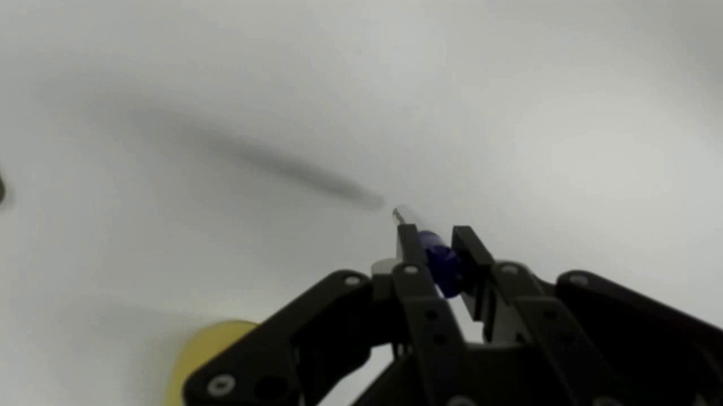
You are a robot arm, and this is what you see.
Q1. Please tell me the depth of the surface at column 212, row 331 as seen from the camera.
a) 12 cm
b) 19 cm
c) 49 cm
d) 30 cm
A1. d) 30 cm

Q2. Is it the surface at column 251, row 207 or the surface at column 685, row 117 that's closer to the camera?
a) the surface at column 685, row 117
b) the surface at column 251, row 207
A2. b) the surface at column 251, row 207

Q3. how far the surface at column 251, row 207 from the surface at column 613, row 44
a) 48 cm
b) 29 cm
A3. b) 29 cm

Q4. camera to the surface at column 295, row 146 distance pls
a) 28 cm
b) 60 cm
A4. a) 28 cm

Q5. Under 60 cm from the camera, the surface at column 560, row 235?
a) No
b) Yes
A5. b) Yes

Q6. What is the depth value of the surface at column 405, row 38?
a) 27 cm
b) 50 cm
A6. a) 27 cm

